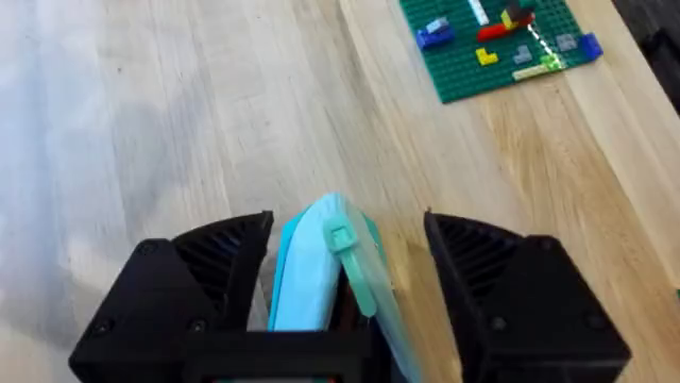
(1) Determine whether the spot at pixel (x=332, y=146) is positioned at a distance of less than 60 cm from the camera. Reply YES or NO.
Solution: YES
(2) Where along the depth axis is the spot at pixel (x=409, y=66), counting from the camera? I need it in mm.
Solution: 363 mm
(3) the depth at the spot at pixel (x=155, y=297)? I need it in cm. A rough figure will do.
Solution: 15 cm
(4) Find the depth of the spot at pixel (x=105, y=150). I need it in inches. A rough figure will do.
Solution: 13 in
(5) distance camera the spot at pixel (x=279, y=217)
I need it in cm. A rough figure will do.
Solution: 32 cm
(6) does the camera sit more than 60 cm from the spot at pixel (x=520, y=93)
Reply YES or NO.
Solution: NO
